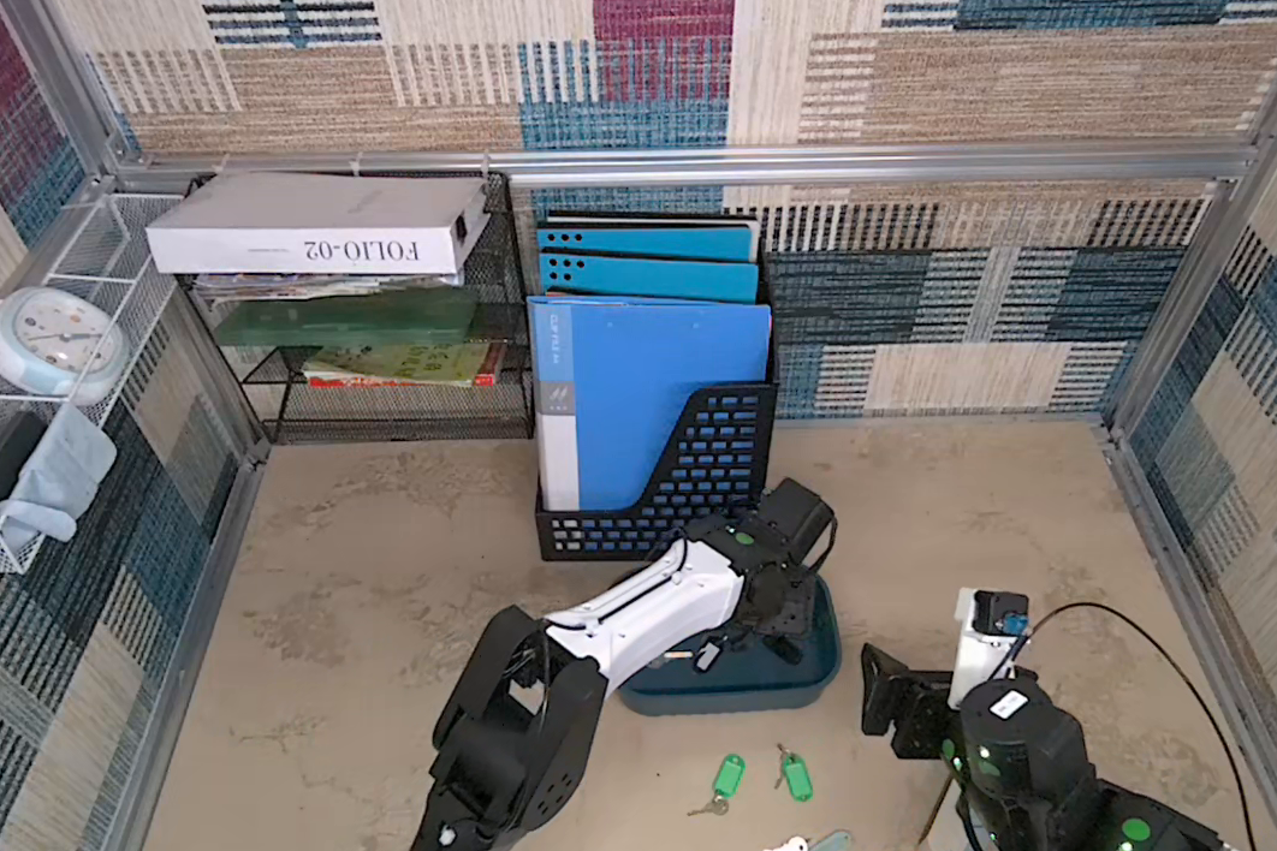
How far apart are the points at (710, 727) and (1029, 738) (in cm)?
44.5
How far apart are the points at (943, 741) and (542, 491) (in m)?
0.539
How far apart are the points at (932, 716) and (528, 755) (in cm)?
30.8
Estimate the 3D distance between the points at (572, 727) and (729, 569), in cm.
20.1
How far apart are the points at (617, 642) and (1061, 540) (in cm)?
72.9
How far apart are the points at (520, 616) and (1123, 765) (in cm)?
67.3
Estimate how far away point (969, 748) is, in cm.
59.0
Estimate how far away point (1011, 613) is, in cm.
65.8
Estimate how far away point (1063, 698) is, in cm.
97.7
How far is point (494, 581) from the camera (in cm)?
108.4
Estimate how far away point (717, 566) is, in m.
0.718
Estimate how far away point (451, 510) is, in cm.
115.0
